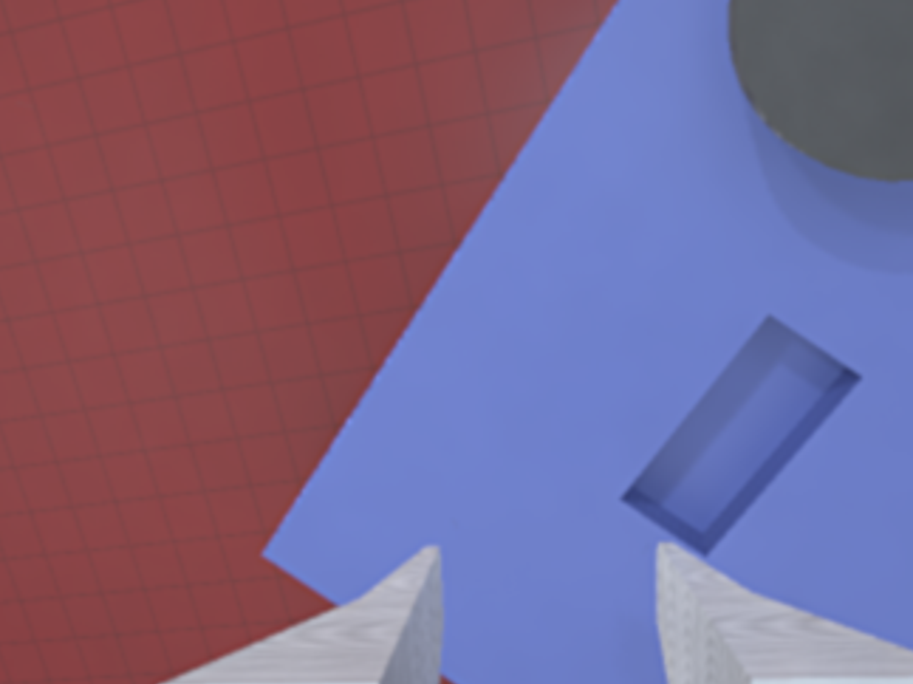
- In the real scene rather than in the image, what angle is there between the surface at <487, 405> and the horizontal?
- 0 degrees.
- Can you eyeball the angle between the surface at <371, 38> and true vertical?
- 90 degrees.
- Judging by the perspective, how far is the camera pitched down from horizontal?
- 68 degrees.
